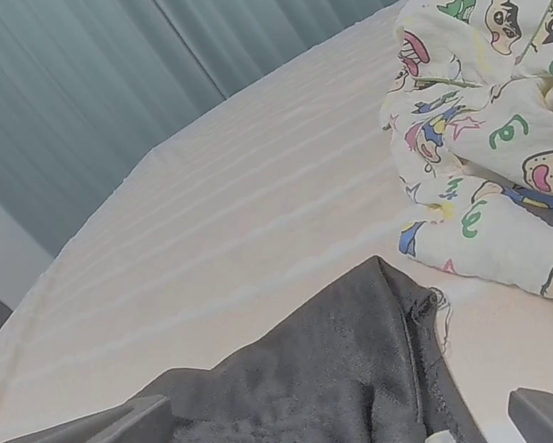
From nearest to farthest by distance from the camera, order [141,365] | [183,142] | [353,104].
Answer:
1. [141,365]
2. [353,104]
3. [183,142]

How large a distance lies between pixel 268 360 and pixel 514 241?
137 millimetres

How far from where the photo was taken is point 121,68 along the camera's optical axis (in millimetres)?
1592

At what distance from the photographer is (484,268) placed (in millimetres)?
151

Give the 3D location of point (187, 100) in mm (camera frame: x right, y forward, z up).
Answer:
(-415, 1650, 547)

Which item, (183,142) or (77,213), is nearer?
(183,142)

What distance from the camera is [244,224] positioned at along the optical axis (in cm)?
37.6

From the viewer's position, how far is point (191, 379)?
219 millimetres

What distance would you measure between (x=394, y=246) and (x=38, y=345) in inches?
21.65

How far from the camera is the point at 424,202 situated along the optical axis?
0.216 meters

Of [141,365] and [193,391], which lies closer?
[193,391]

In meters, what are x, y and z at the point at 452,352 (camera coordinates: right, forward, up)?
(0.076, 0.146, -0.058)

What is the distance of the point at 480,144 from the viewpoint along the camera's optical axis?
0.538 ft

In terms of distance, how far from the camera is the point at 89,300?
19.63 inches

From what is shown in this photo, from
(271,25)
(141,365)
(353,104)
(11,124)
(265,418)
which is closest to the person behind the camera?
(265,418)

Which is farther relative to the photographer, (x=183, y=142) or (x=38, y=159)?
(x=38, y=159)

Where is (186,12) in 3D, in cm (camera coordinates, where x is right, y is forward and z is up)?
(-39.5, 142.5, 86.4)

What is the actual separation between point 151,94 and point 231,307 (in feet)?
5.303

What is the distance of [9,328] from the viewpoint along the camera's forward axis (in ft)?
2.349

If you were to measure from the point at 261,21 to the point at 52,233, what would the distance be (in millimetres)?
1816

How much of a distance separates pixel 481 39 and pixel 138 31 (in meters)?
1.623

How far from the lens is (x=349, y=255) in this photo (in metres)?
0.242

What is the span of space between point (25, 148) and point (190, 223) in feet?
6.393
